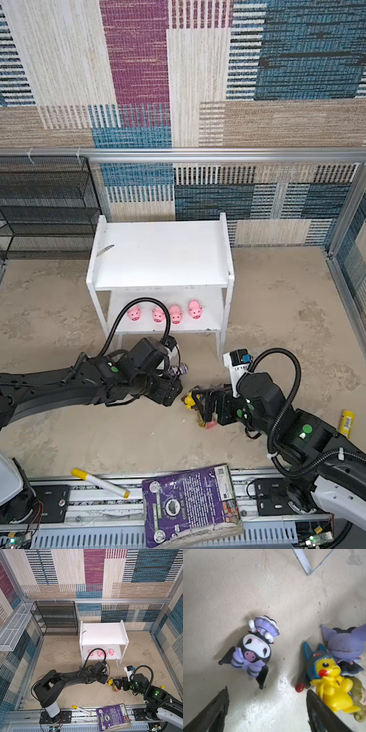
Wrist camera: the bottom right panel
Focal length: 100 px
How far is the black-purple eared toy at [252, 652] displaced sideways from the gripper fingers?
1.3 cm left
How far off is the black-purple eared toy at [252, 652] from whoever took this picture?
A: 9.5 cm
B: 2.0 cm
C: 20.6 cm
D: 4.4 cm
A
